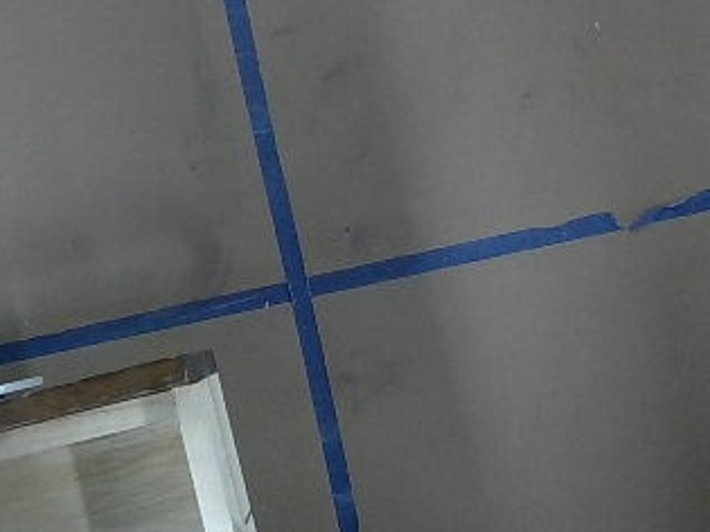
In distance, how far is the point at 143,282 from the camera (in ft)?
1.621

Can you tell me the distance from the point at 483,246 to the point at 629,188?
7.3 centimetres

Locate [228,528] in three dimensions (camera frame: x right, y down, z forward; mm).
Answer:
(-42, 87, 341)

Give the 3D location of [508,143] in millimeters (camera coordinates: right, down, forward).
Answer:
(72, -57, 495)

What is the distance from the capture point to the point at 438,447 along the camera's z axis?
0.500 metres

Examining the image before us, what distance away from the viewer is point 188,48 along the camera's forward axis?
490mm

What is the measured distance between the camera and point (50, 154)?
1.609ft

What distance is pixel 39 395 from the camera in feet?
1.056

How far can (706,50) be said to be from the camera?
1.624 ft

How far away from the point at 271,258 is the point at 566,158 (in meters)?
0.146

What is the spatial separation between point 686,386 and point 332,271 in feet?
0.581

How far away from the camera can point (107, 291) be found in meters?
0.494

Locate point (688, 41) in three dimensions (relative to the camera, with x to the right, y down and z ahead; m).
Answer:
(0.154, -0.104, 0.495)

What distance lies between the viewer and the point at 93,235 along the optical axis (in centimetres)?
49.3

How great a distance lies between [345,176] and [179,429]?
0.606 feet

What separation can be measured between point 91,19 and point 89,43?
0.038 feet

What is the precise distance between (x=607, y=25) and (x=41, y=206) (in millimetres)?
278

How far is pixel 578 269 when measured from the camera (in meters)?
0.498
